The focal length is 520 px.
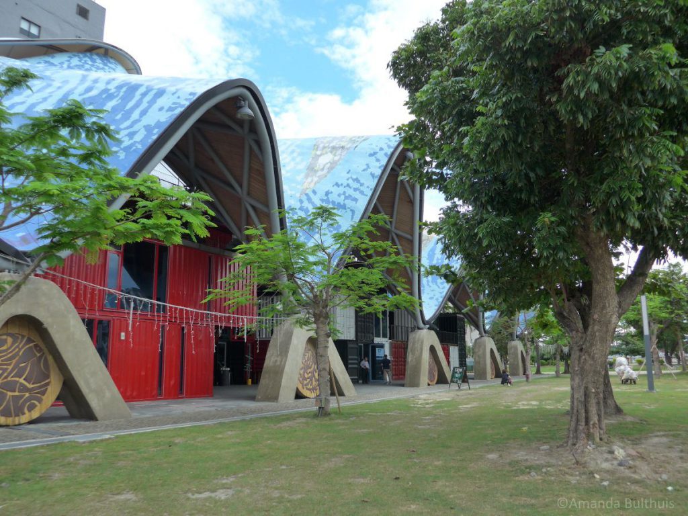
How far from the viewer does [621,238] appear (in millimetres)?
9438

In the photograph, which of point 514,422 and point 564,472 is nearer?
point 564,472

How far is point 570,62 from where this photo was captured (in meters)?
7.85

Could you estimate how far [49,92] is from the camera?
1574cm

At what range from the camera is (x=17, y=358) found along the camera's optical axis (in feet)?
39.6

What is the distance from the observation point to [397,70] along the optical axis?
1205 cm

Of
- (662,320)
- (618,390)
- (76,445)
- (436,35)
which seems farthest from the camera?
(662,320)

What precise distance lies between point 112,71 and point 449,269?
81.1ft

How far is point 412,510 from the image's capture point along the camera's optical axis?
568 cm

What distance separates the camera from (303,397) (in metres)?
20.7

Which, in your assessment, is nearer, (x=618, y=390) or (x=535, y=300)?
(x=535, y=300)

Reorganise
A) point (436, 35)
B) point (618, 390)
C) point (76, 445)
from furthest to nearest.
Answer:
point (618, 390), point (436, 35), point (76, 445)

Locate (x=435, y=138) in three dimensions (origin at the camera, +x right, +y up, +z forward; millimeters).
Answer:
(1878, 2455, 10625)

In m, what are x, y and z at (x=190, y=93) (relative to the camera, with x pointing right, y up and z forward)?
(-4.78, 5.12, 16.17)

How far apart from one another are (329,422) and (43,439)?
20.5 ft

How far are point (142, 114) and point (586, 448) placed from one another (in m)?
14.4

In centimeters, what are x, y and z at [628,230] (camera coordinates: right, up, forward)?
(421, 41, 768)

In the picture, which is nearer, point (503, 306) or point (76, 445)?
point (76, 445)

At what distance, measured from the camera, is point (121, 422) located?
12914 millimetres

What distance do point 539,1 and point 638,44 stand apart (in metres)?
1.55

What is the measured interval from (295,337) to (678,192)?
14539 mm

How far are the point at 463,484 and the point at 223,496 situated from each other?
3.08 meters

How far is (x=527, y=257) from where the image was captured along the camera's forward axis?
376 inches
